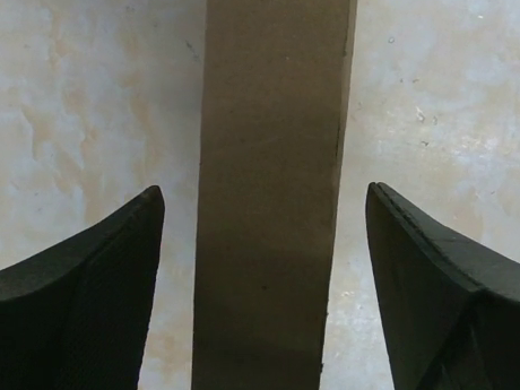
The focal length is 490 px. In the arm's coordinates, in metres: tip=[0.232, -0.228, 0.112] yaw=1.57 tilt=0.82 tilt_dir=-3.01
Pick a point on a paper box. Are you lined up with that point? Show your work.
Paper box: pixel (279, 87)
Going straight down, the gripper lands at: (267, 195)
Offset right in the picture: about 0.009 m
Offset up in the picture: about 0.032 m
Picture right, in the arm's axes = (cos(yaw), sin(yaw)) = (cos(1.57), sin(1.57)) = (0.001, 1.000)
Picture up, in the arm's axes = (-sin(yaw), cos(yaw)) = (-1.000, 0.001)
Move = offset right * picture right + offset up * picture up = 0.009 * (0.001, 1.000) + 0.032 * (-1.000, 0.001) = (-0.032, 0.009) m
Target = tip + move = (0.232, -0.228) + (-0.032, 0.009) = (0.200, -0.219) m
Length of the move = sqrt((-0.032)^2 + 0.009^2) = 0.033 m
Lined up (within 0.02 m)? 0.033 >= 0.02, so no
